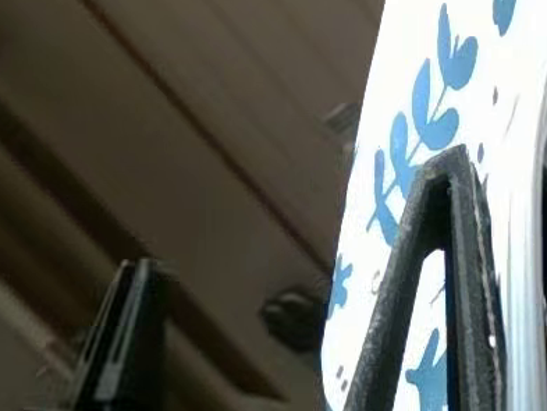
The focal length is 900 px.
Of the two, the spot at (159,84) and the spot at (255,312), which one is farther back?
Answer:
spot at (255,312)
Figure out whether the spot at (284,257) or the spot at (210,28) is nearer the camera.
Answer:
spot at (210,28)
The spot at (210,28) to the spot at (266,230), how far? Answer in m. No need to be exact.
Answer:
0.4
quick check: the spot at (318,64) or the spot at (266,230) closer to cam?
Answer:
spot at (318,64)
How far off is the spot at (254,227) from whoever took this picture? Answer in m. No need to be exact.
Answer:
1.4
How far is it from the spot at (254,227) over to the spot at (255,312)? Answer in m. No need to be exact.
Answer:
0.3
